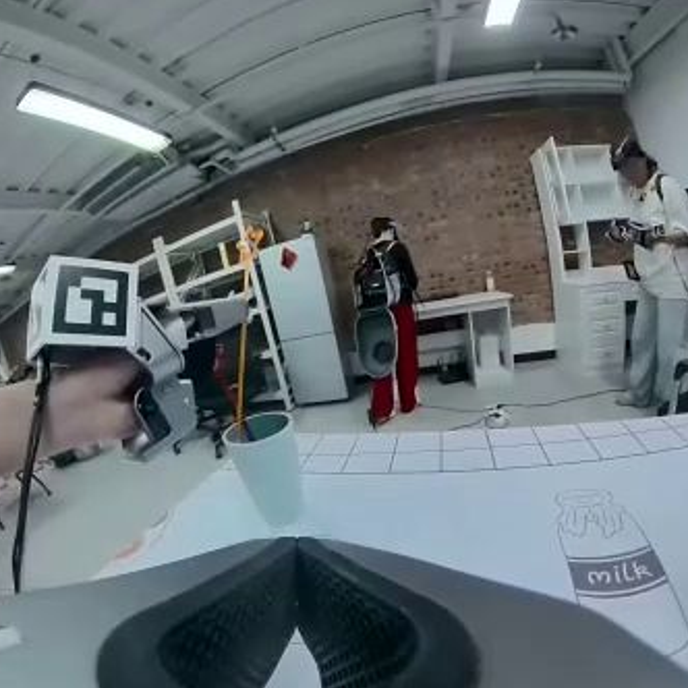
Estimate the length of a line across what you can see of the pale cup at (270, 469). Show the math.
True size ≈ 6.7 cm
Endpoints: (241, 475), (300, 465)
Size in pixels = √((300 - 241)² + (475 - 465)²) = 60 px
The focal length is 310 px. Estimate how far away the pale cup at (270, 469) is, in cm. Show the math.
Distance = focal length × true size / size in pixels = 310 × 6.7 / 60 = 34.6 cm
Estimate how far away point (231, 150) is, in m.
2.625
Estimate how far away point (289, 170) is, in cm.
289.8
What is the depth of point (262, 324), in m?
2.916
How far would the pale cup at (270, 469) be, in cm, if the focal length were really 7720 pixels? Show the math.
Distance = focal length × true size / size in pixels = 7720 × 6.7 / 60 = 862.1 cm
